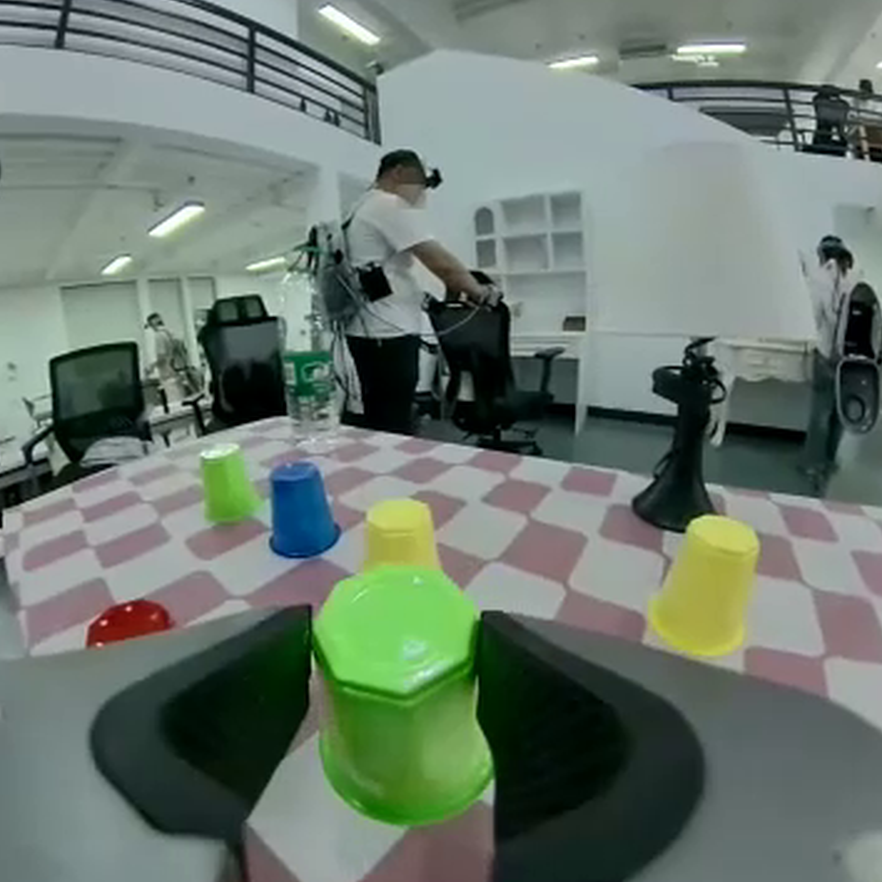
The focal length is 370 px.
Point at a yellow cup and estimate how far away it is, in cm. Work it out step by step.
Location: (399, 536)
Edge pixels: (367, 534), (432, 534)
Apparent span = 432 - 367 = 65 px
Actual span ~ 4.2 cm
Distance from the camera = focal length * actual span / apparent span = 370 * 4.2 / 65 = 23.9 cm
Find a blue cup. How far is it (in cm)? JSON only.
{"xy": [300, 514], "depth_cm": 32.3}
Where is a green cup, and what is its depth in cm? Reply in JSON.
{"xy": [407, 753], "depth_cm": 7.2}
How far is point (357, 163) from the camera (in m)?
2.937
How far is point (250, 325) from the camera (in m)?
1.997
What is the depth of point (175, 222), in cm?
322.8
